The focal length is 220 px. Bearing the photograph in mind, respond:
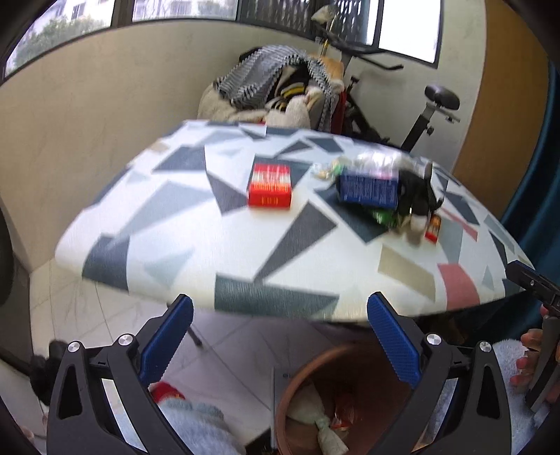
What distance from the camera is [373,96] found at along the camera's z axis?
1160 mm

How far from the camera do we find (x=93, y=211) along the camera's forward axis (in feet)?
0.81

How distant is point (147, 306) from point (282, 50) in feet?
3.93

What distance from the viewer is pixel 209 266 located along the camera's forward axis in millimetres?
206

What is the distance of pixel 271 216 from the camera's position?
275mm

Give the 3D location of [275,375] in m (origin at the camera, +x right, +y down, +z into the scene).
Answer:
(-0.008, 0.378, 0.479)

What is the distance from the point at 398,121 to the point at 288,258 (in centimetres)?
140.6

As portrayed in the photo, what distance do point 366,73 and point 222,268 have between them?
5.242 feet

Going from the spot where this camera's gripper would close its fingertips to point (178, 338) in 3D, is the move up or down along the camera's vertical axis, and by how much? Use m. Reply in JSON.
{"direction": "down", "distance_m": 0.017}

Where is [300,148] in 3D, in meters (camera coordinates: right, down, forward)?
(0.052, -0.197, 0.478)

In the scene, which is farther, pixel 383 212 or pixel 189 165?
pixel 189 165

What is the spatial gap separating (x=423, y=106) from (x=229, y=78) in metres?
1.15

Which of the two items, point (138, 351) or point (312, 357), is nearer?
point (138, 351)

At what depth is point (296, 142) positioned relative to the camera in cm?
51.2

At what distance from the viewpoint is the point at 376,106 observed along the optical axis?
46.56 inches

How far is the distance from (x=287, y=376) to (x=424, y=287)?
0.44 m

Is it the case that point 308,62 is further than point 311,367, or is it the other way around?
point 308,62

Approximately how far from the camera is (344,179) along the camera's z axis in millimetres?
279

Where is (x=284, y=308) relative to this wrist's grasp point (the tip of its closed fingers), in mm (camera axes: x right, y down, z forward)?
(6, 34, 56)

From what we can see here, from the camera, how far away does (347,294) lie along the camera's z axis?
19.9cm

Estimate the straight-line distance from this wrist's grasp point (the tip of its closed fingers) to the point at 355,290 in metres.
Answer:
0.11

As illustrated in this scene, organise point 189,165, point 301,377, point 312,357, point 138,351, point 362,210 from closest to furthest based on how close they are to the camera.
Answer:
1. point 138,351
2. point 301,377
3. point 362,210
4. point 189,165
5. point 312,357

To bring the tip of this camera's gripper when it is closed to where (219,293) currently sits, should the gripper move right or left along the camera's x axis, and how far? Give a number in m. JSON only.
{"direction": "left", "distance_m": 0.054}

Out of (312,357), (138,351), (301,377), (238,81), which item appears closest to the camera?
(138,351)

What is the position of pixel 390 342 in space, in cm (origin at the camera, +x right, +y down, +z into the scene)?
(5.1, 5.0, 7.9)

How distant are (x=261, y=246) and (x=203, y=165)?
229mm

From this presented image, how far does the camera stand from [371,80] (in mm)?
1106
